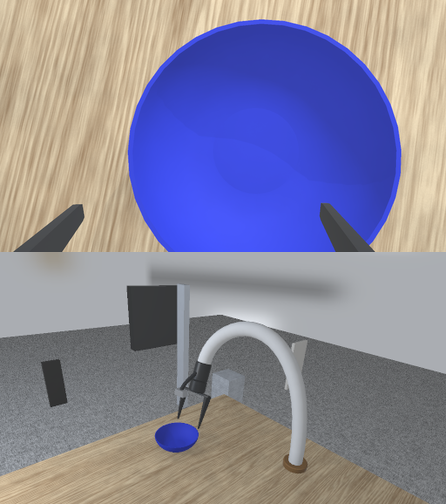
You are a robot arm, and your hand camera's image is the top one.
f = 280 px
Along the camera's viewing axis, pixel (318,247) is 18.9 centimetres out.
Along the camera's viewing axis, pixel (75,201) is 22.7 centimetres out.
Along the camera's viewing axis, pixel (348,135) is 20.6 centimetres out.
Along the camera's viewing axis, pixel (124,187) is 22.7 centimetres out.
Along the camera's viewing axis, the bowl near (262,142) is 22.4 centimetres out.
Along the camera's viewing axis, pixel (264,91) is 22.5 centimetres out.
